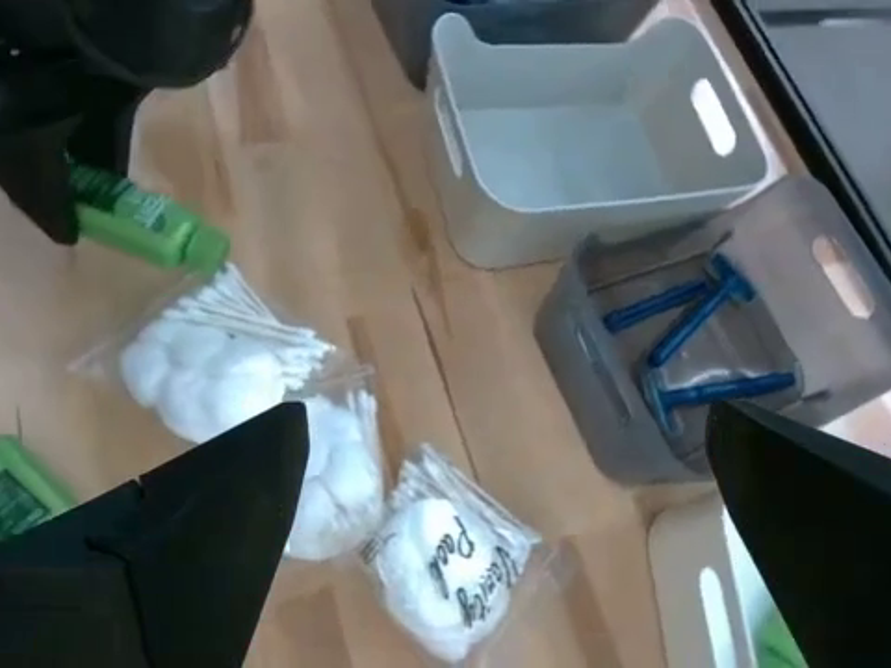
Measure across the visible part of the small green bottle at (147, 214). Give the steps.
Real span ≈ 3.3 cm
Edges: (130, 254), (157, 193)
Span in pixels = sqrt((157 - 130)^2 + (254 - 193)^2) = 67 px
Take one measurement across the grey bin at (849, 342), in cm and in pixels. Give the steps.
Real span ≈ 20.8 cm
Edges: (564, 399), (867, 254)
Span in pixels = sqrt((867 - 564)^2 + (399 - 254)^2) = 336 px
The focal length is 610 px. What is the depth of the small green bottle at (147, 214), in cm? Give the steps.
Depth = focal length * real span / span in pixels = 610 * 3.3 / 67 = 30.0 cm
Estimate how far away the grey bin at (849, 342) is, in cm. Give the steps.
Depth = focal length * real span / span in pixels = 610 * 20.8 / 336 = 37.8 cm
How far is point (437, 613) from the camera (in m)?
0.272
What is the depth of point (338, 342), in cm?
34.5
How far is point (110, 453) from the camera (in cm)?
29.3
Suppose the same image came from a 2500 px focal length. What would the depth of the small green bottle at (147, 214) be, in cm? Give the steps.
Depth = focal length * real span / span in pixels = 2500 * 3.3 / 67 = 123.1 cm
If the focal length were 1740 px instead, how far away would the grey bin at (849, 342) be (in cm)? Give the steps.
Depth = focal length * real span / span in pixels = 1740 * 20.8 / 336 = 107.7 cm
